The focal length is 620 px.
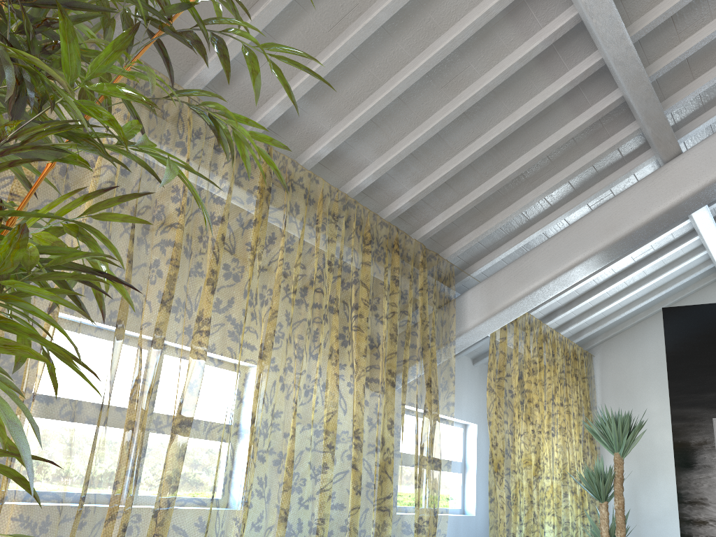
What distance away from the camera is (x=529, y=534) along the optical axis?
51.7ft

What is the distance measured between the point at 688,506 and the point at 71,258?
5.49 m

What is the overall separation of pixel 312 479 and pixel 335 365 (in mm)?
4952

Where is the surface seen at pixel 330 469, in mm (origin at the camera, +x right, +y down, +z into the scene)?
(-501, 3644, 11241)

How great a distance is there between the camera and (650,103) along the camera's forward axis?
3775 millimetres

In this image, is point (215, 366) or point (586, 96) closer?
point (586, 96)

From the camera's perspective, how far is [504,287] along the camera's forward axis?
188 inches

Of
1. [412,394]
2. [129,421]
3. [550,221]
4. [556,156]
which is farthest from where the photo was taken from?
[129,421]

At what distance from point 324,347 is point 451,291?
2574 mm

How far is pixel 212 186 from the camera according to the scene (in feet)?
26.9

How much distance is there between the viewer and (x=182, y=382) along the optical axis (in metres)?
7.68

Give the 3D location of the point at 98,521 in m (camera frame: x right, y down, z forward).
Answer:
(-2.93, 2.85, 7.00)

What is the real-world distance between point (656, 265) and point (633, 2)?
3494 mm

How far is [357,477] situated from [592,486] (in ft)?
24.7

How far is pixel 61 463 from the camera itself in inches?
259

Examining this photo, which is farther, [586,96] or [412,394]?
[412,394]

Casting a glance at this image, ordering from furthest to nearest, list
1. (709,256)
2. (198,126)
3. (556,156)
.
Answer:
(198,126), (709,256), (556,156)

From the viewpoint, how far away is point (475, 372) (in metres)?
6.86

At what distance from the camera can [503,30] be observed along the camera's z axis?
131 inches

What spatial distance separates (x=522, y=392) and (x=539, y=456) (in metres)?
5.33

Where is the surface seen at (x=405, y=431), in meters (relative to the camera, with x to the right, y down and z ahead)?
(0.71, 2.40, 9.14)

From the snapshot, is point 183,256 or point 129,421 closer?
point 183,256

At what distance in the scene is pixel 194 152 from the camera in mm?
8015
